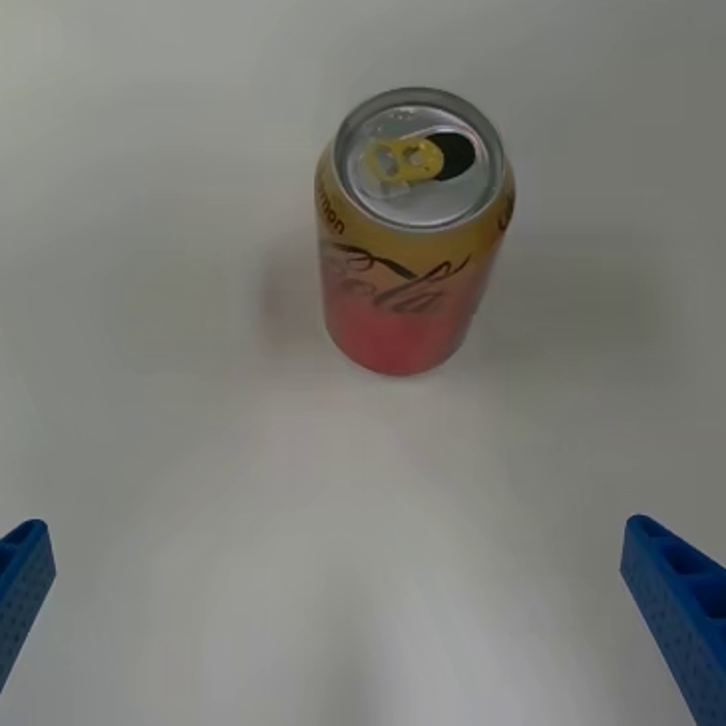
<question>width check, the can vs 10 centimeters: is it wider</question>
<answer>no</answer>
